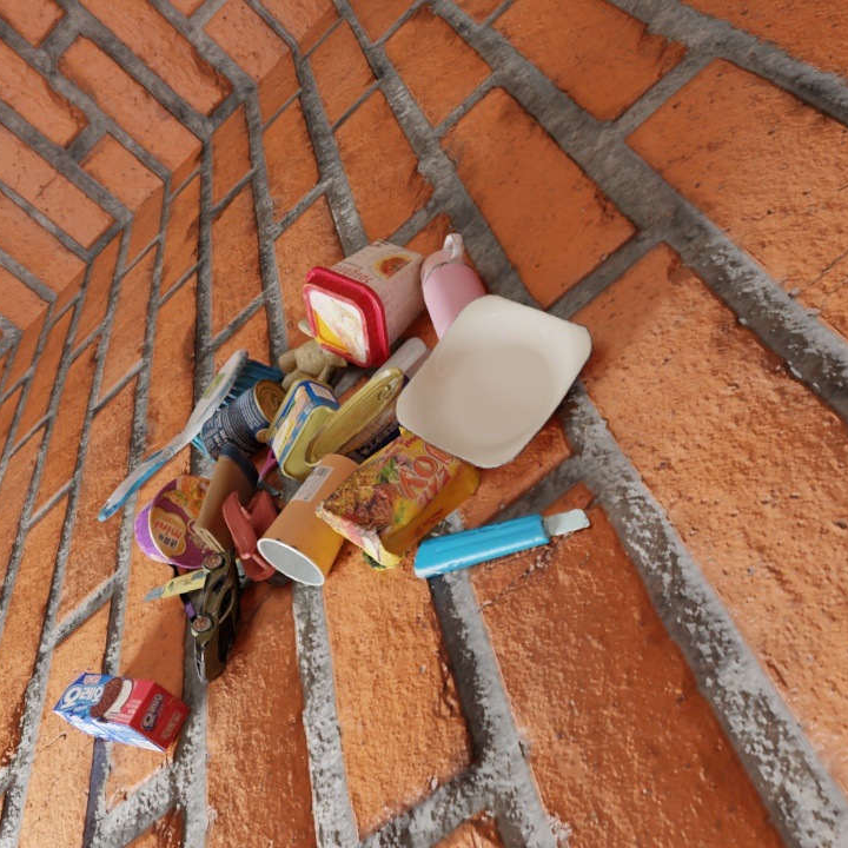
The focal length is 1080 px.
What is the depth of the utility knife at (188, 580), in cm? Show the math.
Opposite edges: (144, 596), (240, 563)
Actual span across the line of sight ≈ 12.0 cm
Span in pixels = √((240 − 144)² + (596 − 563)²) = 102 px
Distance from the camera = focal length × actual span ÷ span in pixels = 1080 × 12.0 ÷ 102 = 127.1 cm
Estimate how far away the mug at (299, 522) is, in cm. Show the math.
Opposite edges: (357, 464), (278, 571)
Actual span across the line of sight ≈ 13.7 cm
Span in pixels = √((357 − 278)² + (571 − 464)²) = 133 px
Distance from the camera = focal length × actual span ÷ span in pixels = 1080 × 13.7 ÷ 133 = 111.2 cm
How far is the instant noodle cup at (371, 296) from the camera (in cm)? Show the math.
Opposite edges: (373, 242), (372, 367)
Actual span across the line of sight ≈ 14.8 cm
Span in pixels = √((373 − 372)² + (367 − 242)²) = 125 px
Distance from the camera = focal length × actual span ÷ span in pixels = 1080 × 14.8 ÷ 125 = 127.9 cm
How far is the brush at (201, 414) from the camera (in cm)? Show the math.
Opposite edges: (247, 353), (102, 520)
Actual span across the line of sight ≈ 29.9 cm
Span in pixels = √((247 − 102)² + (520 − 353)²) = 221 px
Distance from the camera = focal length × actual span ÷ span in pixels = 1080 × 29.9 ÷ 221 = 146.1 cm
